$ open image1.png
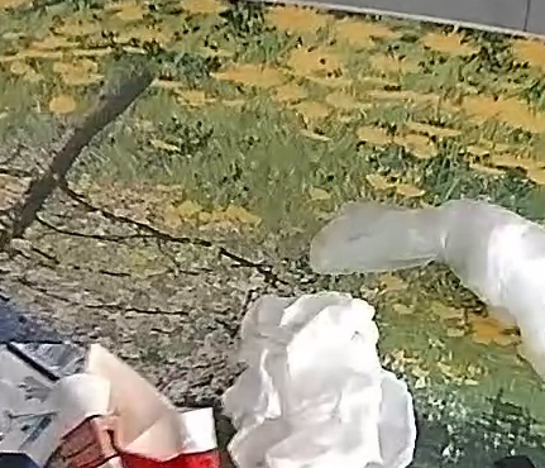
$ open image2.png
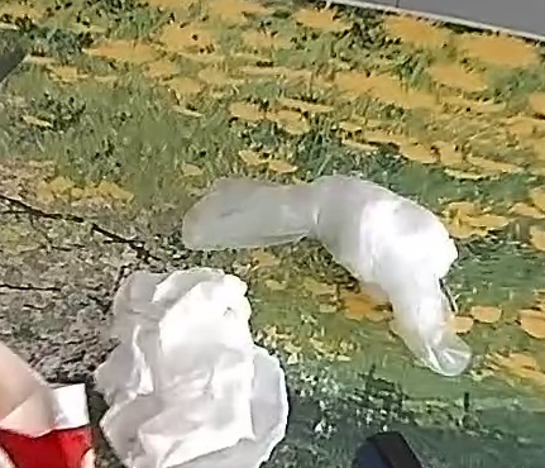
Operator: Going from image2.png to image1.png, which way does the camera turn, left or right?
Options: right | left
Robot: left
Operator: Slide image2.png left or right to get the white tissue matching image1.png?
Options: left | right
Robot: right
